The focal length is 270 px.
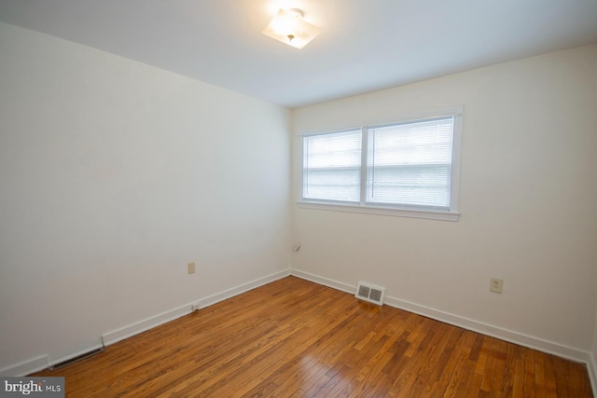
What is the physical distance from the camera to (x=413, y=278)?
2736mm

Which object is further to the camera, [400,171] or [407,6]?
[400,171]

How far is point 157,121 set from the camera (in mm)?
2391

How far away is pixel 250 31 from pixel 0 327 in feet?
8.19

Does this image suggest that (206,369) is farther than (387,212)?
No

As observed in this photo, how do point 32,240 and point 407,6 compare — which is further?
point 32,240

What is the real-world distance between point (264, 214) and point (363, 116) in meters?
1.67

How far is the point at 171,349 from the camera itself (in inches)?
83.4

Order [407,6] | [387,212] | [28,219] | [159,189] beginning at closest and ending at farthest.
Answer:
[407,6] < [28,219] < [159,189] < [387,212]

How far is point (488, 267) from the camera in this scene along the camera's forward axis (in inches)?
91.6

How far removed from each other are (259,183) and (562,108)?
283cm

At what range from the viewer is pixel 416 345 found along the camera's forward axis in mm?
2188

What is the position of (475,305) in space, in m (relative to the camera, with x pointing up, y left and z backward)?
(-0.94, -1.57, -2.40)

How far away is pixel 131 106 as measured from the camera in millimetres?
2234

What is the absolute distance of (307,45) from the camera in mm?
1935

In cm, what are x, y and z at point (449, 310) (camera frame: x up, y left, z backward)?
(-105, -142, -254)

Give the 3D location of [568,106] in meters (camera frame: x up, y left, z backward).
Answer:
(0.68, -1.98, -1.98)

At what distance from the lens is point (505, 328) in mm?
2264

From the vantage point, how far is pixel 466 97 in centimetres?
237

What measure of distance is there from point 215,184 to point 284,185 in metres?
1.06

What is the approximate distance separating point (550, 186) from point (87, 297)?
3635 mm

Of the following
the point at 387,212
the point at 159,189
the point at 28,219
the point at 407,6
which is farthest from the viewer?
the point at 387,212

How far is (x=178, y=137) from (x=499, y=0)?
98.4 inches
